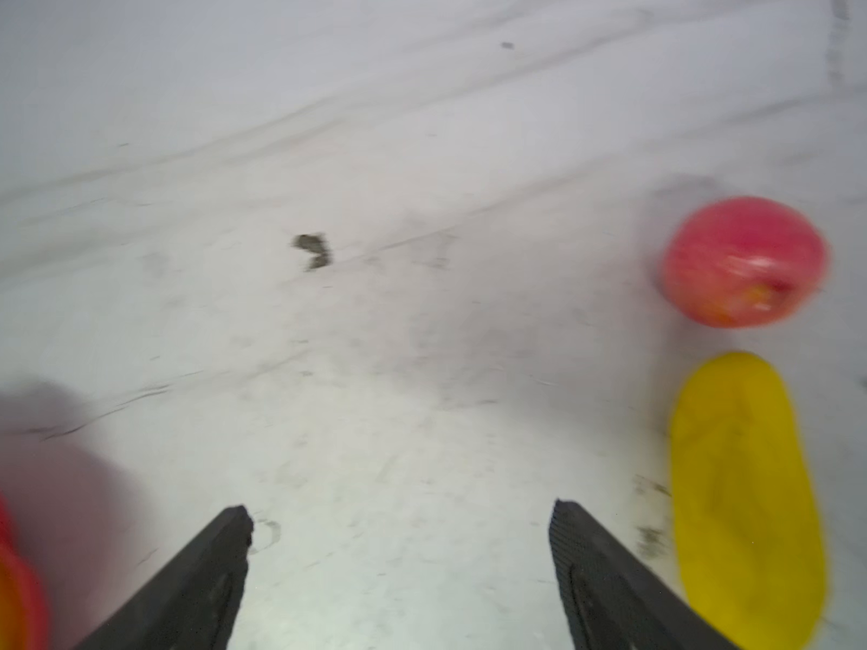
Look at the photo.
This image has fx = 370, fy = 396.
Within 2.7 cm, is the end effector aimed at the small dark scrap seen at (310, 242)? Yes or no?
no
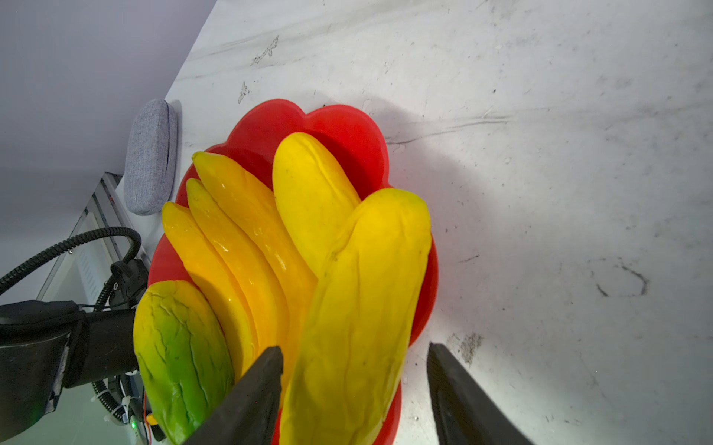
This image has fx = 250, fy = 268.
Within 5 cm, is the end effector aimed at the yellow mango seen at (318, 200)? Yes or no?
yes
